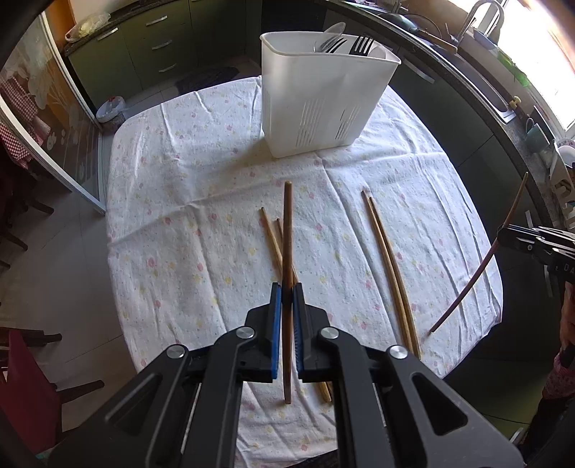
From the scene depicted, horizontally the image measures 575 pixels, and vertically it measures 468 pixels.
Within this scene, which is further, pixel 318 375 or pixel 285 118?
pixel 285 118

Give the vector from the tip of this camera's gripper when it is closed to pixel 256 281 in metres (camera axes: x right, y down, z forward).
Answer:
(-0.031, 0.015, 0.104)

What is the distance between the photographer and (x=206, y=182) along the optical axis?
0.869 ft

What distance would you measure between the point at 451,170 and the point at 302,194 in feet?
1.019

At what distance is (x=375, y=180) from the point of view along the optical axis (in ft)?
0.943

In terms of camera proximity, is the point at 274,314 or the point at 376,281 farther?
the point at 376,281

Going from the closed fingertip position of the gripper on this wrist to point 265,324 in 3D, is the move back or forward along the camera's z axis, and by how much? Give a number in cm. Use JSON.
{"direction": "back", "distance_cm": 5.0}

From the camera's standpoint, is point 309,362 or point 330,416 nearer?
point 309,362

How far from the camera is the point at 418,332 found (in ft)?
0.754

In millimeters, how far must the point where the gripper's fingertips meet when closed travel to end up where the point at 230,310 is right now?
117

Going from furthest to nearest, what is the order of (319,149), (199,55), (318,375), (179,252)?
(199,55) > (319,149) > (179,252) > (318,375)

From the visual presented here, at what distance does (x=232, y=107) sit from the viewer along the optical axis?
31.3 centimetres

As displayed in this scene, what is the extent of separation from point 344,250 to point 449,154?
0.616 meters

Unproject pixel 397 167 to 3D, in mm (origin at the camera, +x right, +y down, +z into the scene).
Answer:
(172, -105, 298)

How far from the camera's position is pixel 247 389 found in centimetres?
19.5

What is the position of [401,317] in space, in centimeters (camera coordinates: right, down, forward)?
(14.2, 10.0, 23.1)

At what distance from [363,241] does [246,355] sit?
8.79 inches

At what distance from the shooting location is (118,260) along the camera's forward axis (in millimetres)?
222

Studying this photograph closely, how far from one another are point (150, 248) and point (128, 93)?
1.741 meters

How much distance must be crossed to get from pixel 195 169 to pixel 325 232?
7.41 inches

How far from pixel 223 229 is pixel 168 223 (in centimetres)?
7.3

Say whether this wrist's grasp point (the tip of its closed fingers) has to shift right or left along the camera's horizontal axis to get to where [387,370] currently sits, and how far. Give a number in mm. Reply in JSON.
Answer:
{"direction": "right", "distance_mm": 32}

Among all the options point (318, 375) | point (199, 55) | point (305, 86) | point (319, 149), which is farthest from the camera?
point (199, 55)

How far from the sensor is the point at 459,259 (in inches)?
10.53

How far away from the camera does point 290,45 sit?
0.169 metres

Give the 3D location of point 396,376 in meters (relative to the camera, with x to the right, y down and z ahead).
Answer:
(0.032, 0.041, 0.049)

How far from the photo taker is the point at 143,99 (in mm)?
1248
